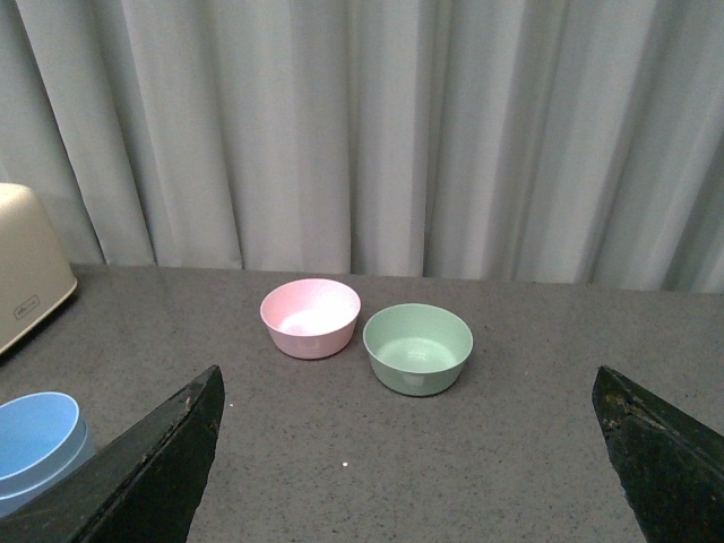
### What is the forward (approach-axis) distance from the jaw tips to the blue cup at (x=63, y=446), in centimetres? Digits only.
13.4

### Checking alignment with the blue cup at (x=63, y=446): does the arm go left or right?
left

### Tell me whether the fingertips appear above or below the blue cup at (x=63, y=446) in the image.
above

